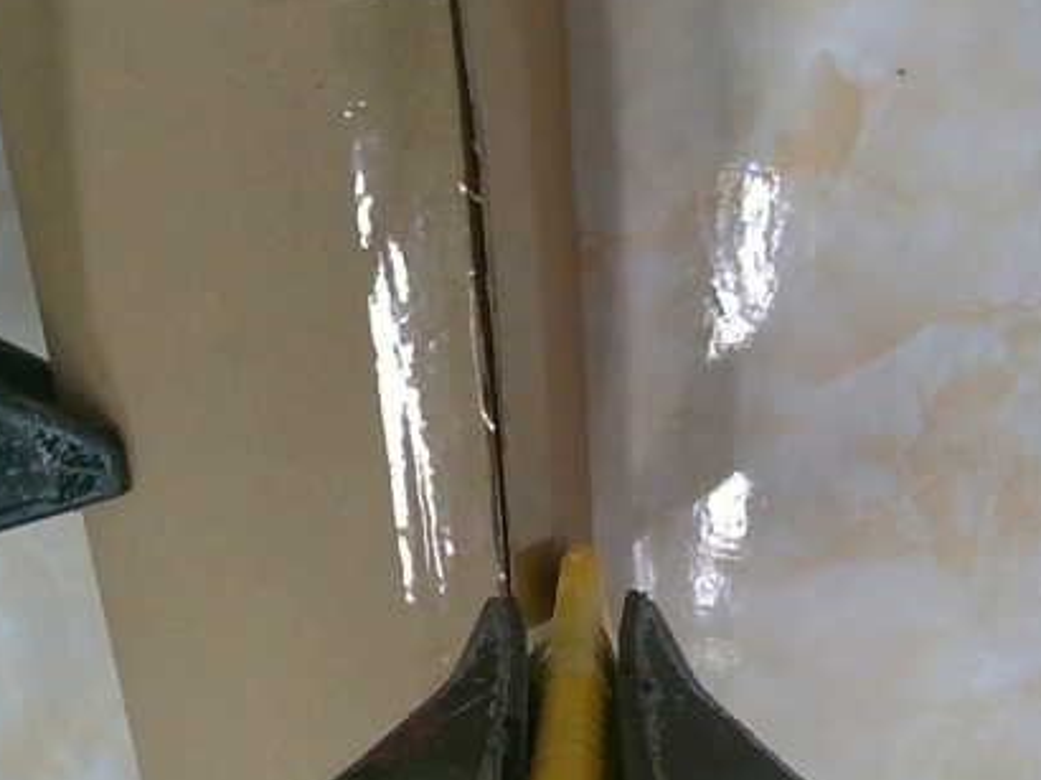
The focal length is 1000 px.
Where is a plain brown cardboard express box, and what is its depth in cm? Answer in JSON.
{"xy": [288, 265], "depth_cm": 17.0}
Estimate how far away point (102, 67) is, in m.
0.168
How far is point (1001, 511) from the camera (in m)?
0.200
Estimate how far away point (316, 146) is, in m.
0.162
